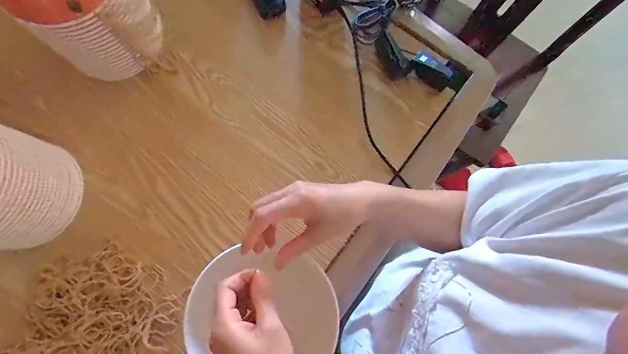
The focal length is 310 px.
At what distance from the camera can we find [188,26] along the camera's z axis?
550mm

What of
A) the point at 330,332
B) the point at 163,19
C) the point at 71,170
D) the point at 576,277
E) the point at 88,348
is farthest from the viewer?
the point at 163,19

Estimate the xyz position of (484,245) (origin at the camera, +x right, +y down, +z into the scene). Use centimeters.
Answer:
(16.6, 6.6, 30.1)

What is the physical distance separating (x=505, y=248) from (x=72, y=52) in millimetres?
618

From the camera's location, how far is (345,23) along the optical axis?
20.85 inches

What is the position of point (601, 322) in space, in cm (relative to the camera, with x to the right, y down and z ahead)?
(17.2, 8.7, 18.5)

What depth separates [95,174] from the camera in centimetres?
50.3

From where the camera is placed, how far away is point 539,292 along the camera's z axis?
226 millimetres

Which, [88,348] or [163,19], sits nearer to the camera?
[88,348]

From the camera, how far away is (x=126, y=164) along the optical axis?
50.2 cm

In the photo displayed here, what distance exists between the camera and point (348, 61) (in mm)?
528

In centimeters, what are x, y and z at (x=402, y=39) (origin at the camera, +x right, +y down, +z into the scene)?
(15.3, -23.7, 53.8)

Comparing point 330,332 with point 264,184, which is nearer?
point 330,332

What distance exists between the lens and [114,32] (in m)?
0.445

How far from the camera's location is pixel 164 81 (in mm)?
525

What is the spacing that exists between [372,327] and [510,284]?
216mm

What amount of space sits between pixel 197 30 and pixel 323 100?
259 millimetres

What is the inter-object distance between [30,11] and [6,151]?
0.178 m

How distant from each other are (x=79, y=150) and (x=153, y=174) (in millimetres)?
135

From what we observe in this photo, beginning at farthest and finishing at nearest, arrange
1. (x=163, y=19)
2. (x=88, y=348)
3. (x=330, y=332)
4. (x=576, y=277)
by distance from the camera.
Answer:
(x=163, y=19)
(x=88, y=348)
(x=330, y=332)
(x=576, y=277)

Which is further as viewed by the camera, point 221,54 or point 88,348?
point 221,54

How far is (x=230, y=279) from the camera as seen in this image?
28.9cm

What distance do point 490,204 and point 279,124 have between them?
0.330m
